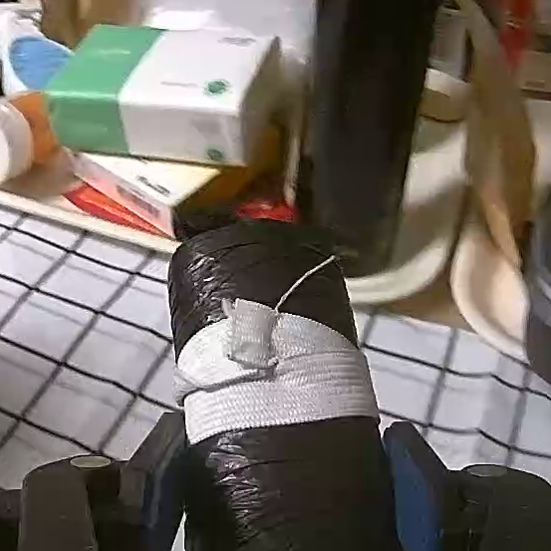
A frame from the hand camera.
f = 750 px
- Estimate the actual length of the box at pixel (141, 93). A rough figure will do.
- 14 centimeters
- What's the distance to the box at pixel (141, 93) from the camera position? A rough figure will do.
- 43 centimeters
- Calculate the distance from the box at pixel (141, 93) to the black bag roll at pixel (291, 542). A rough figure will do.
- 36 centimeters
